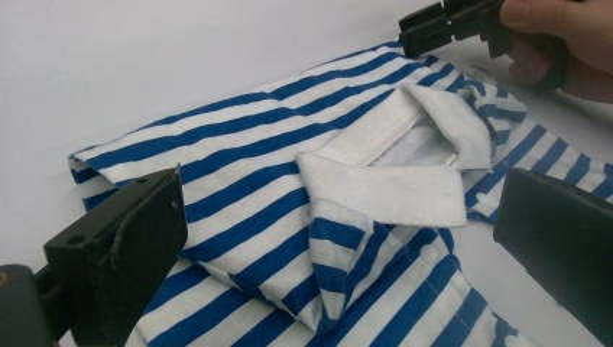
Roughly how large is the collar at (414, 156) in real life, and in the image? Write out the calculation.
Real size ~ 11.0 cm
Edge pixels: (328, 142), (488, 168)
Apparent size = sqrt((488 - 328)**2 + (168 - 142)**2) = 162 px
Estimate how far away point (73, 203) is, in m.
0.151
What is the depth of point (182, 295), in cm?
13.2
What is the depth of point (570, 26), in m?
0.232
